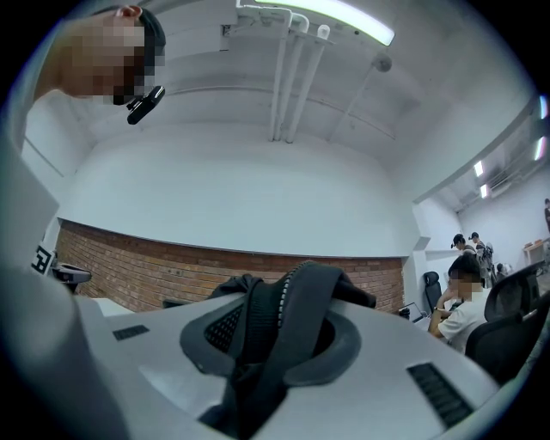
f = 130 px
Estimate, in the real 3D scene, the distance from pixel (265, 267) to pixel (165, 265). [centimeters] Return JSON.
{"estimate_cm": 86}

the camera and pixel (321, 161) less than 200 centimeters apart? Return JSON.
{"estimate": true}

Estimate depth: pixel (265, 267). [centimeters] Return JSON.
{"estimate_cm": 103}

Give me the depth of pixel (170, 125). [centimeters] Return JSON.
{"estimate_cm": 134}

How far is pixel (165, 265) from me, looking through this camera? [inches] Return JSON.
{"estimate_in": 35}

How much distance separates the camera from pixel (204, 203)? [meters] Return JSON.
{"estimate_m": 1.02}

